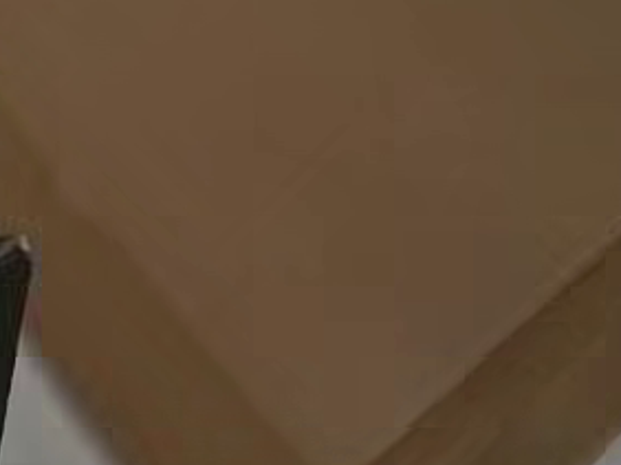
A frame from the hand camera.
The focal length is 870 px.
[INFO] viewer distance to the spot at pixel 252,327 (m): 0.208
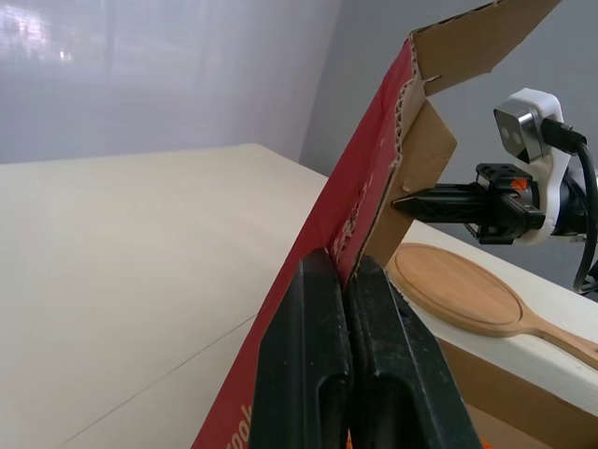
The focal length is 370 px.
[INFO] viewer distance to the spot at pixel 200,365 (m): 0.274
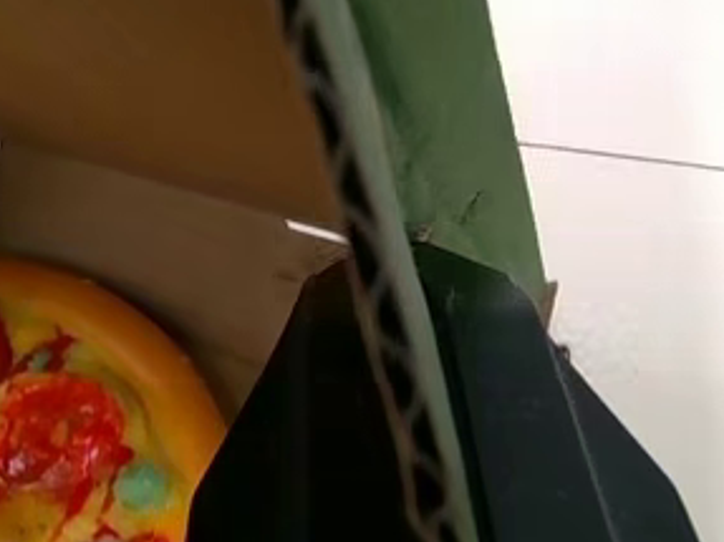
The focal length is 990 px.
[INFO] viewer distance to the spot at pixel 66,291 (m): 0.253
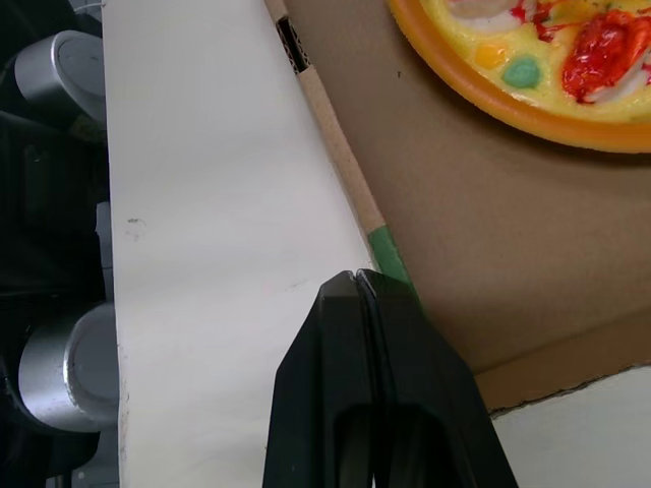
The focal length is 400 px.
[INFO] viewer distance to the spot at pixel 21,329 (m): 0.243
